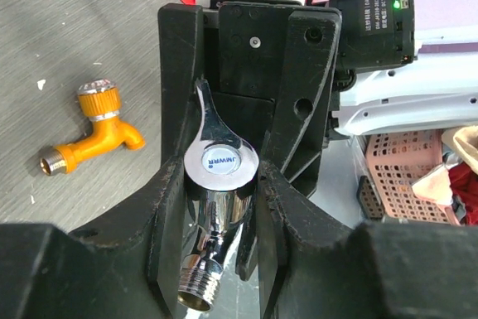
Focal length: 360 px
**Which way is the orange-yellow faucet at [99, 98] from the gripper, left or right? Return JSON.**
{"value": "left"}

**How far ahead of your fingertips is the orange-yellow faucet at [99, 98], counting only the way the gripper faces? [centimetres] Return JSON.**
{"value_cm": 15.6}

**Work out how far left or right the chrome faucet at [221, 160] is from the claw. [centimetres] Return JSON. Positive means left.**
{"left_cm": -0.2}

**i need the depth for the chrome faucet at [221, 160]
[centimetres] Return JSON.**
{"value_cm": 13.7}

